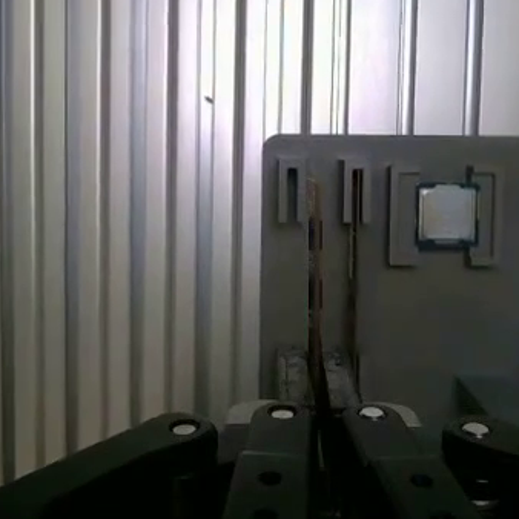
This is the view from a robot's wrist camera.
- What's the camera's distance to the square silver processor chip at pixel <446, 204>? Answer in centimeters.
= 34.2
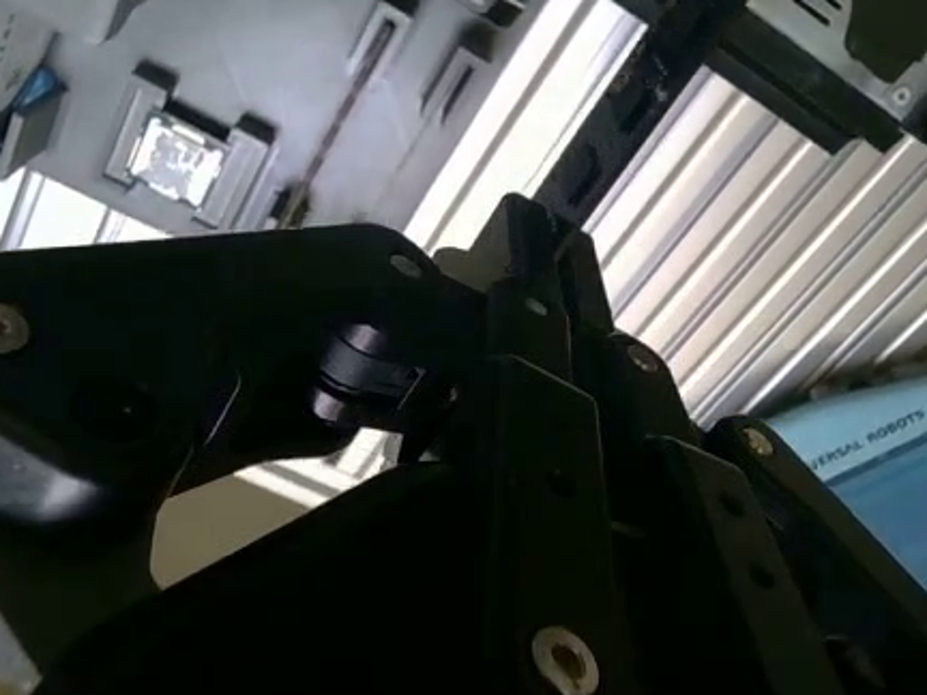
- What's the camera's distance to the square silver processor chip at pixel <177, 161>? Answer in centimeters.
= 37.3
